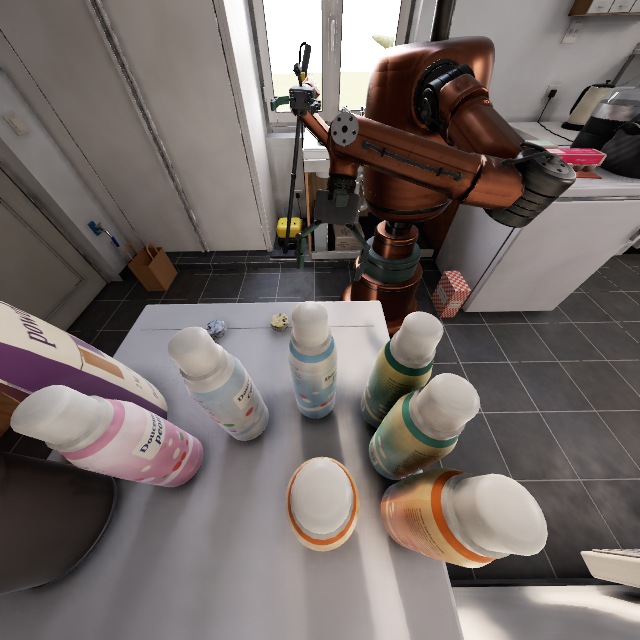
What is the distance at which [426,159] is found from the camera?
1.277 ft

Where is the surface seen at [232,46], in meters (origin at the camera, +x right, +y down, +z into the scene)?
(-0.443, -1.385, 1.181)

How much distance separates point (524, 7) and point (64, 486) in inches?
110.24

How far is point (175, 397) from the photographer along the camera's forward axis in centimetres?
43.5

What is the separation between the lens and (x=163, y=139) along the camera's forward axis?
1.472 meters

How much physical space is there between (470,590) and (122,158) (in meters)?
2.779

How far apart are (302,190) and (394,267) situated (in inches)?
58.60

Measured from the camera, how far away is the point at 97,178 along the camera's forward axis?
5.372ft

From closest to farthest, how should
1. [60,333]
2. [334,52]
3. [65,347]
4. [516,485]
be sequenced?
1. [516,485]
2. [65,347]
3. [60,333]
4. [334,52]

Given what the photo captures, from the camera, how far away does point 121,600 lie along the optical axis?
0.907ft

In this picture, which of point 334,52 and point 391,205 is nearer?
point 391,205

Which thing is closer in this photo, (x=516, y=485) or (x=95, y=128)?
(x=516, y=485)

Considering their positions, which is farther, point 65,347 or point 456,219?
point 456,219

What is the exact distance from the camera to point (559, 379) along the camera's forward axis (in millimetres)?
1356

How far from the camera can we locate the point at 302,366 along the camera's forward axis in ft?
0.893

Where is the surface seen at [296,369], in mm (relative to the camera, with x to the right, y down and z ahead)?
(-28, 60, 281)

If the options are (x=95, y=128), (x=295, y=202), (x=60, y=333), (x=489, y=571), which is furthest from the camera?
(x=295, y=202)

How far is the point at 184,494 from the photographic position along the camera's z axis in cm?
34.1

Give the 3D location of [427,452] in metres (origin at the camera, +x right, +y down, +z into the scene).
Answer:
(0.100, 0.123, 0.217)

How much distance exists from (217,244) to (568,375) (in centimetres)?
264.6

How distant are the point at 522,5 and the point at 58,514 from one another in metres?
2.809

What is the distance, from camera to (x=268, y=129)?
6.389 feet

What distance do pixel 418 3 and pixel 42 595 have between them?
2.719 m
